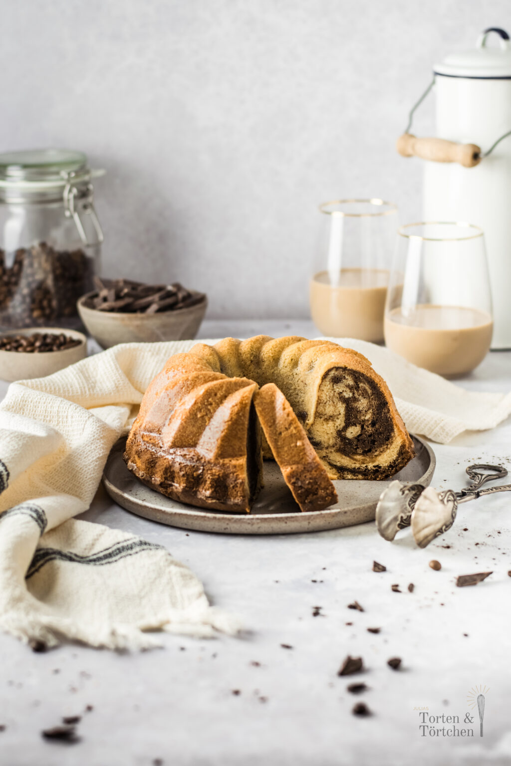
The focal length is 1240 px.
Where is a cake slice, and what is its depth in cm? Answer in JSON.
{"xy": [293, 450], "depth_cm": 89.4}
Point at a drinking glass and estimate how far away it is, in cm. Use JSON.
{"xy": [439, 297], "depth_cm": 118.6}
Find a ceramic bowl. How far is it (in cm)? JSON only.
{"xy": [140, 325], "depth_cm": 120.5}
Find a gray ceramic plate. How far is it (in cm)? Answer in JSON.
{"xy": [268, 502], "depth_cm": 92.4}
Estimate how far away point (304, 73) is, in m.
1.35
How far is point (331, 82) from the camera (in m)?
1.35
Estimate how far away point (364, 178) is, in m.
1.38
